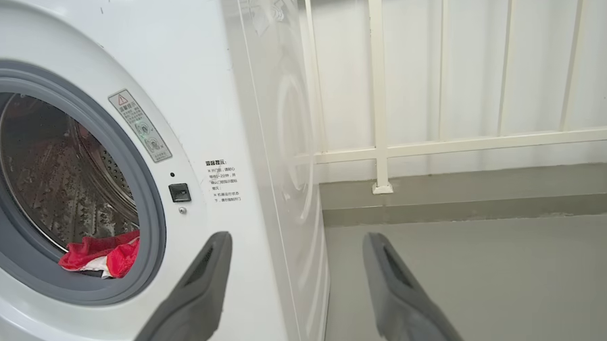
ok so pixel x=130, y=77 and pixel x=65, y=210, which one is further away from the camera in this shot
pixel x=65, y=210
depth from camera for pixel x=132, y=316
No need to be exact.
roughly 46 cm
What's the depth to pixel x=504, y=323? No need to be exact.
roughly 72 cm
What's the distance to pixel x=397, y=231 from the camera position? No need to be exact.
roughly 117 cm
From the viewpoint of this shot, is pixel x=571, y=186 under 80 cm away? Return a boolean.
false
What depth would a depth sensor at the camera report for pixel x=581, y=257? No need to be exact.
roughly 91 cm
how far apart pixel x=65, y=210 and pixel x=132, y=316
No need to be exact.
roughly 36 cm
